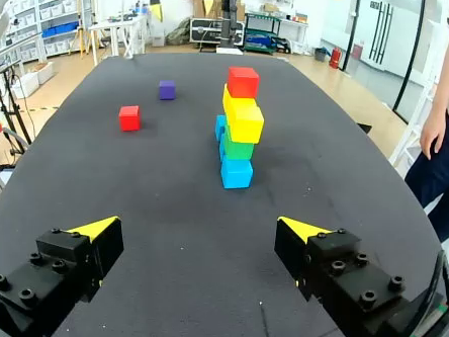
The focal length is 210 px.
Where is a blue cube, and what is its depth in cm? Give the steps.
Position in the image: (237, 172)
Endpoints: (221, 172), (252, 172)
Size in the image = 252 - 221 = 31 px
True size ≈ 3.5 cm
Distance = focal length · true size / size in the image = 210 · 3.5 / 31 = 23.7 cm
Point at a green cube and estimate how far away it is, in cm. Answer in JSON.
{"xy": [235, 150], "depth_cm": 23.8}
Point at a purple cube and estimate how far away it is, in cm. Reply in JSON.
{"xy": [167, 86], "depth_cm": 40.6}
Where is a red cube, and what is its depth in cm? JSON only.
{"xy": [244, 79], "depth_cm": 23.3}
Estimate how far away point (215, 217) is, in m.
0.222
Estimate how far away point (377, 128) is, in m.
2.010
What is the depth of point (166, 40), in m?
3.799
